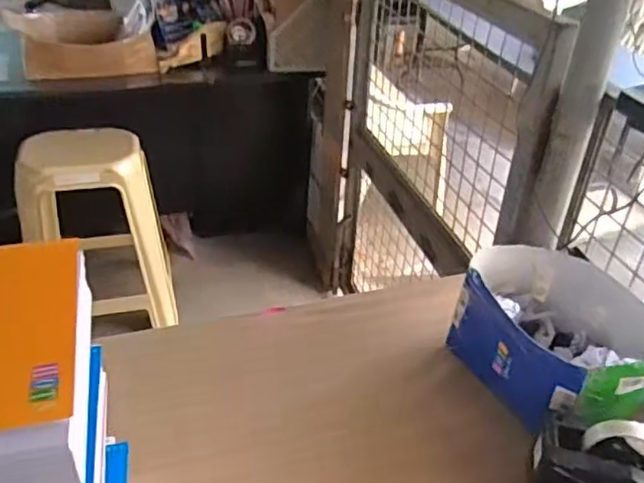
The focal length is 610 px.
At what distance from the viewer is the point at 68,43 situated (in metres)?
2.307

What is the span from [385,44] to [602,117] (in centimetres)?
104.7

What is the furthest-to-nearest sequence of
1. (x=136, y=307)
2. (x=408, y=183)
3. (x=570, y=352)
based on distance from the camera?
(x=136, y=307), (x=408, y=183), (x=570, y=352)

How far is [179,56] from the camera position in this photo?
2384 mm

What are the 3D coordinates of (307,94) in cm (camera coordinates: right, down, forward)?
(-6.3, -67.3, 282.5)

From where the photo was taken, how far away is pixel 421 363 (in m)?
0.913

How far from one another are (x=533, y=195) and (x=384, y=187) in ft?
2.936

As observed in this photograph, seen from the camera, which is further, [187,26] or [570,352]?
[187,26]

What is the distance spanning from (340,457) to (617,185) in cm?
67.9

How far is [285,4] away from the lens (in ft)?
7.786

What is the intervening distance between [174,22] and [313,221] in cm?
104.5

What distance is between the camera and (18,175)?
2.077 metres

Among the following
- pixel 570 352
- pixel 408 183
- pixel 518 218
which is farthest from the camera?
pixel 408 183

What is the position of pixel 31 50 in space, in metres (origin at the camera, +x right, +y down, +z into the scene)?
(-1.033, -0.680, 2.257)

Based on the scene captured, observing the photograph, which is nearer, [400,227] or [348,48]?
[400,227]

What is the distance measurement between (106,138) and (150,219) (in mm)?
332

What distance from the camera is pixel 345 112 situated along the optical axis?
231.3 centimetres

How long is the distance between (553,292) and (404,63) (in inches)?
43.73

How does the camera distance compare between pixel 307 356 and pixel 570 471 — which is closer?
pixel 570 471

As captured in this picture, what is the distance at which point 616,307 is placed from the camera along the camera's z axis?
86.1cm

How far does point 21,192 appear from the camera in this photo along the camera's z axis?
2077 mm

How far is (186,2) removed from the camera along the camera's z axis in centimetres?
260.2

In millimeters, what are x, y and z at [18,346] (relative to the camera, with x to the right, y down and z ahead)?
(-328, 114, 687)
